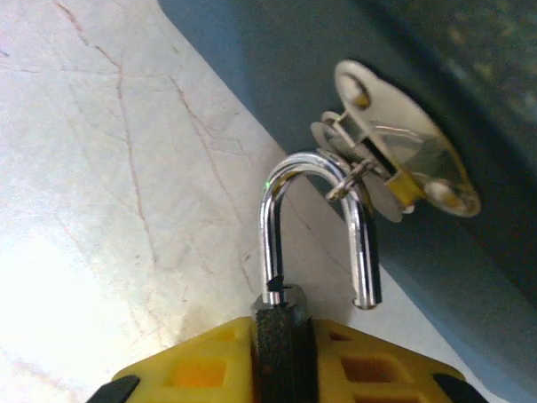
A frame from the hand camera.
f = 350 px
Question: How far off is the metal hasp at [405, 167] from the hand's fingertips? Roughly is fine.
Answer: Around 6 centimeters

